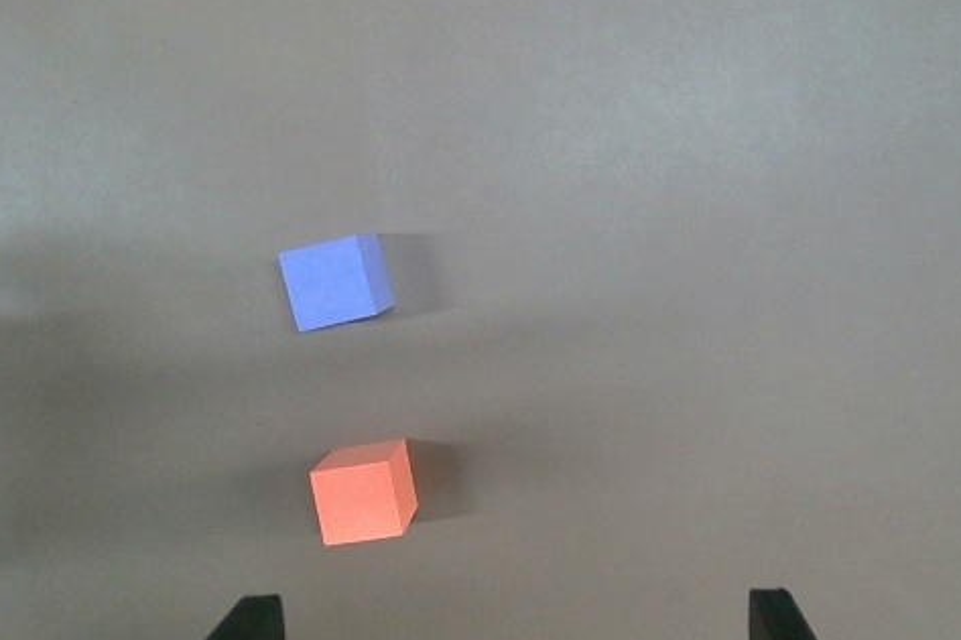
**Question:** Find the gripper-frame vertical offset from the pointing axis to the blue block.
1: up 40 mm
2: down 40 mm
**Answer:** 1

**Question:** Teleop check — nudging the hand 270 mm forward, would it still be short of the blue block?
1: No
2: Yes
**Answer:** 2

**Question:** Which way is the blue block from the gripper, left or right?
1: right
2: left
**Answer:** 2

